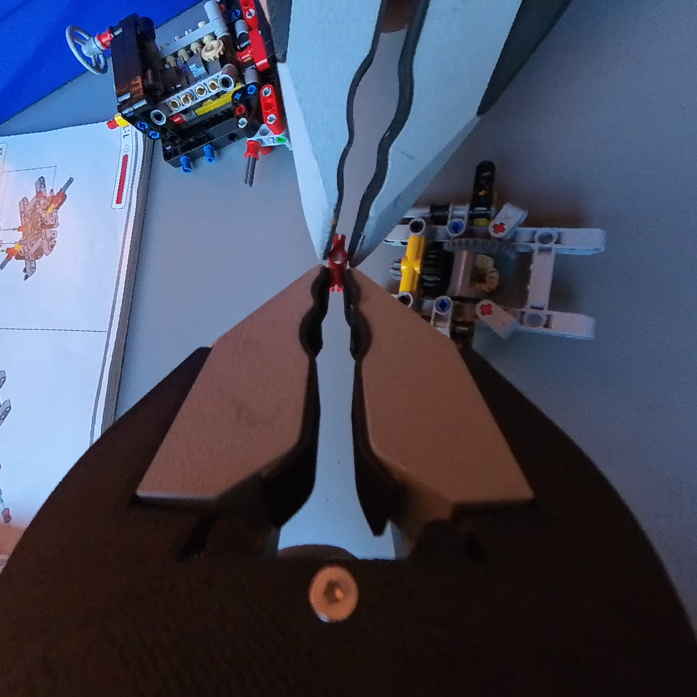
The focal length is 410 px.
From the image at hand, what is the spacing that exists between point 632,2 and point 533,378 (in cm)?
17.5

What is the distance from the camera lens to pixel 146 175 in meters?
0.231

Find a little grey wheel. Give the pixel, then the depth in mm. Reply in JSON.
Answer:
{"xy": [84, 50], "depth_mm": 194}

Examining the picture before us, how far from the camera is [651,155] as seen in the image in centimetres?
16.6

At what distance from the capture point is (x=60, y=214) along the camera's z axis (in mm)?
241

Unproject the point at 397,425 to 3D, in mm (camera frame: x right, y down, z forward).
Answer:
(9, 14, 79)

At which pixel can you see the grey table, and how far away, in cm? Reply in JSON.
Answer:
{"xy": [694, 139], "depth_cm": 16.2}

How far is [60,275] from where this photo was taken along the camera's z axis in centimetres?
23.6

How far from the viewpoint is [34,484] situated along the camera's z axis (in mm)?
227

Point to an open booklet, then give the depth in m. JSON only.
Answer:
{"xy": [10, 271], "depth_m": 0.248}

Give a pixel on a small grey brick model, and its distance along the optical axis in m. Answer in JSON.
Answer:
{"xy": [499, 271], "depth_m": 0.178}

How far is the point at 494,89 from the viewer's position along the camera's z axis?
0.114 metres

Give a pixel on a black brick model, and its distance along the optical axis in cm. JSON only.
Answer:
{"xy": [189, 86], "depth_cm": 18.8}

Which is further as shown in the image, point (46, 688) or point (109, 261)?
point (109, 261)

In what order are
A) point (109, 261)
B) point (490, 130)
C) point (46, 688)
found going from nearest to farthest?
1. point (46, 688)
2. point (490, 130)
3. point (109, 261)

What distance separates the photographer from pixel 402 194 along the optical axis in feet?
0.425

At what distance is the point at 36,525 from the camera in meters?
0.062

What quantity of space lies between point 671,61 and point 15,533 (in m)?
0.393

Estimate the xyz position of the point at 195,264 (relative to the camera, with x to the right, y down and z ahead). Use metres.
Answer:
(-0.084, -0.048, 0.219)

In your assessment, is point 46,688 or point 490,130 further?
point 490,130

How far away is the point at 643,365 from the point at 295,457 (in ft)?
0.502

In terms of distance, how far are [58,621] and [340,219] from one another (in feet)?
0.594
